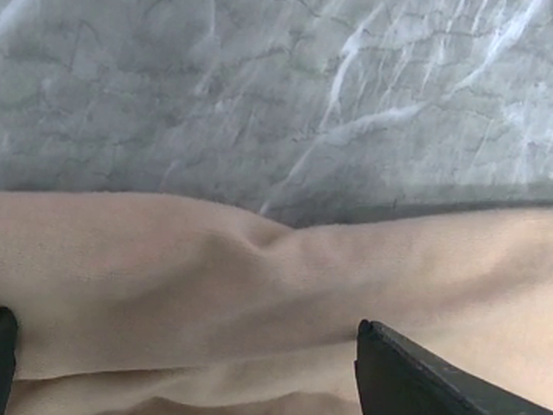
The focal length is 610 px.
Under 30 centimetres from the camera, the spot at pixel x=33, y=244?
Yes
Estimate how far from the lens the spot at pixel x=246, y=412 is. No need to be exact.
Looking through the camera, the spot at pixel x=246, y=412 is about 18 centimetres away.
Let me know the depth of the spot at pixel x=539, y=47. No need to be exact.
Measured from the camera, the spot at pixel x=539, y=47 is 18 centimetres away.
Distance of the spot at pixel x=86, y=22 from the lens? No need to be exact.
Seen from the camera, the spot at pixel x=86, y=22 lies at a depth of 13 centimetres.
